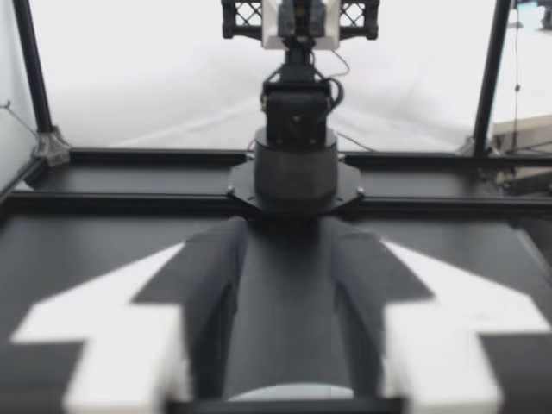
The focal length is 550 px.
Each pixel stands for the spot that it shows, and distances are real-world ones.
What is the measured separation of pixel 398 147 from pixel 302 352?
559 mm

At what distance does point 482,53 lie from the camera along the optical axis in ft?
3.104

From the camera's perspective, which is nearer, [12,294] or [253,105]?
[12,294]

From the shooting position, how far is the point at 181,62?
1.006 meters

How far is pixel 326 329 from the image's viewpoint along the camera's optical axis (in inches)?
22.68

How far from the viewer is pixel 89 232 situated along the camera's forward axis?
29.14 inches

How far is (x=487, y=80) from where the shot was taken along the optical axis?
874 mm

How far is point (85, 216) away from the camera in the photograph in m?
0.777

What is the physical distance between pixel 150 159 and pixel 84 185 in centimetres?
12.4

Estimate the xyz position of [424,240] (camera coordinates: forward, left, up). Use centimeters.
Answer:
(73.1, -17.4, -4.8)

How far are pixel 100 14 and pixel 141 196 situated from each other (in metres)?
0.342

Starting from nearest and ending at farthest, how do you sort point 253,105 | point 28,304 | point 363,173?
point 28,304 → point 363,173 → point 253,105

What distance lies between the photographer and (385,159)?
3.075ft

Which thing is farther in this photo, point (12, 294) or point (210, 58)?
point (210, 58)

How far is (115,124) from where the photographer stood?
1.029 metres

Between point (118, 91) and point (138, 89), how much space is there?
0.035 m

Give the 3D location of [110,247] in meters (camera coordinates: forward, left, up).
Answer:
(0.708, 0.234, -0.056)

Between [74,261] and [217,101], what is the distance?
0.490m

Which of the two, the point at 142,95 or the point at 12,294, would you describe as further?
the point at 142,95

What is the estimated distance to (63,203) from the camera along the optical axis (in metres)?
0.801

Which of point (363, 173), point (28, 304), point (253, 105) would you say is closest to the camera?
point (28, 304)

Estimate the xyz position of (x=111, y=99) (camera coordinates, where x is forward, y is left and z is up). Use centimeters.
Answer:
(100.4, 33.1, 19.2)

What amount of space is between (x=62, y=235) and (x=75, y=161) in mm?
246
